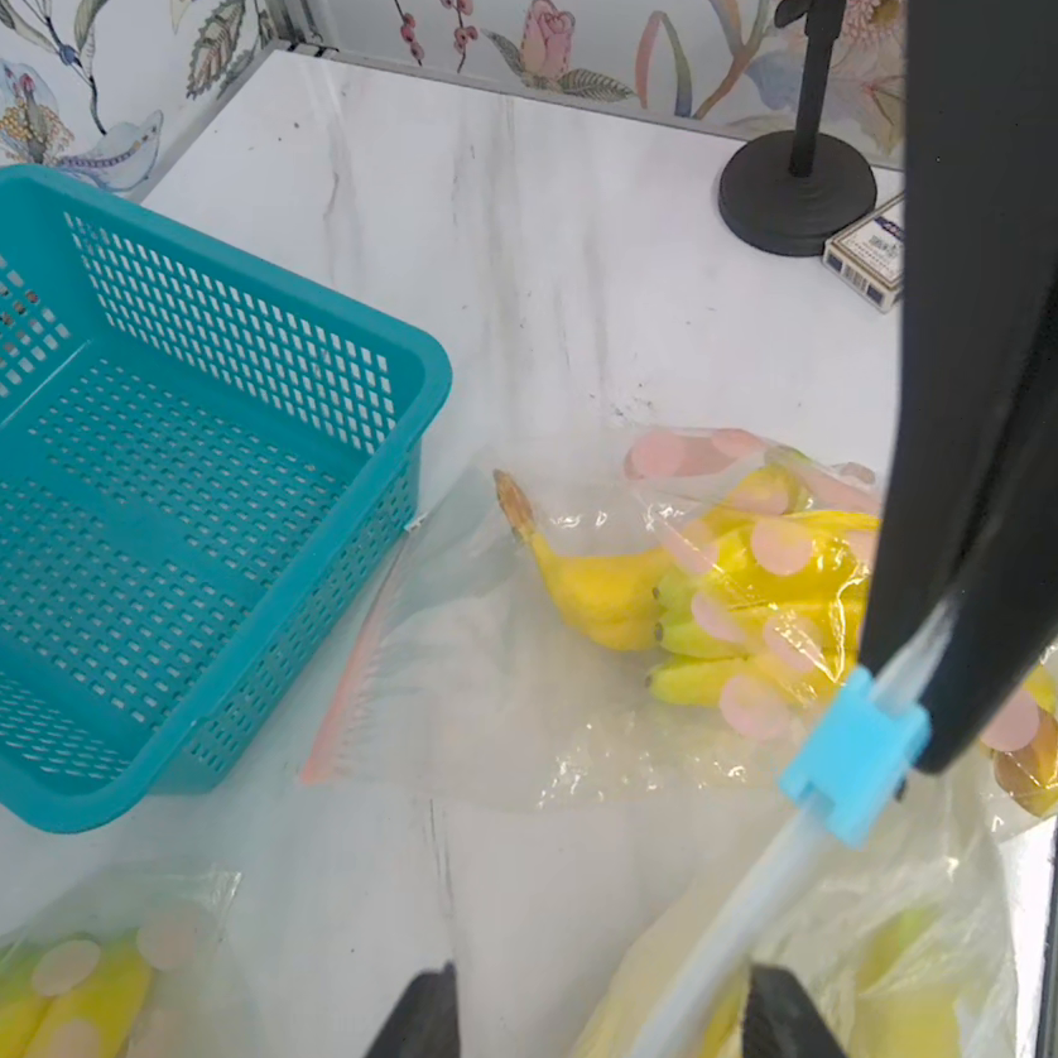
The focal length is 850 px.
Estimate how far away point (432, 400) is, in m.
0.42
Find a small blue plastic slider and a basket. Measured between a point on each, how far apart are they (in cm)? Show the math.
Small blue plastic slider: pixel (864, 745), depth ≈ 8.7 cm
Basket: pixel (48, 482), depth ≈ 52.7 cm
Difference across the image ≈ 37.5 cm
Depth difference = 52.7 − 8.7 = 44.0 cm
Distance = √(difference across the image² + depth difference²) = √(37.5² + 44.0²) = 57.8 cm
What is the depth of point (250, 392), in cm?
53.5
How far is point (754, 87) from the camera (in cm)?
71.1
